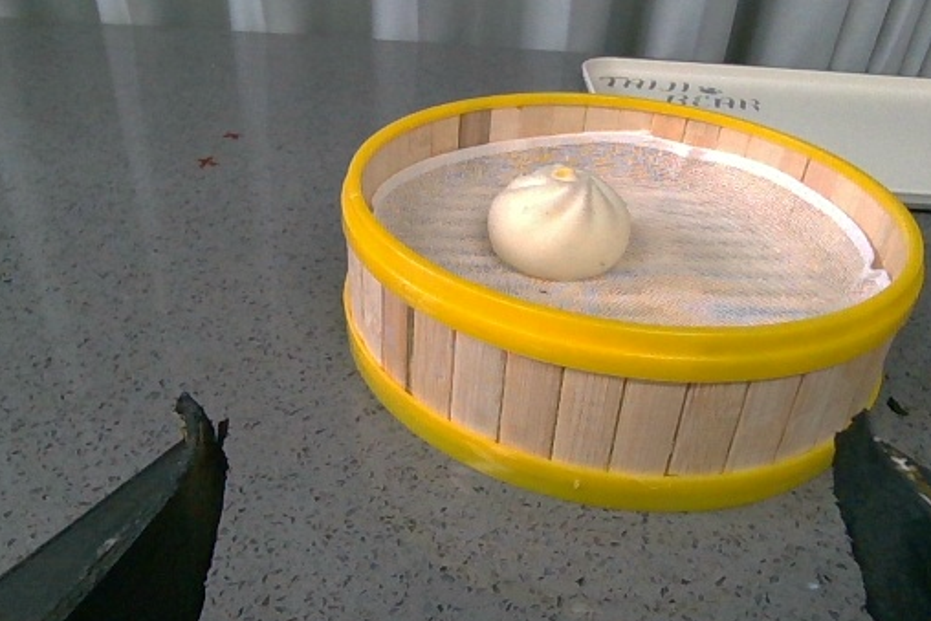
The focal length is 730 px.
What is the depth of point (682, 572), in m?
0.214
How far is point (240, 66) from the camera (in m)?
0.640
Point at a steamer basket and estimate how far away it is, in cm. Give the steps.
Pixel: (574, 407)
Edges: (348, 257), (887, 346)
Apparent span = sqrt((887 - 348)^2 + (346 - 257)^2) = 546 px
Actual span: about 17.7 cm
Depth = focal length * actual span / apparent span = 730 * 17.7 / 546 = 23.7 cm
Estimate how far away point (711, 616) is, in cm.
20.2
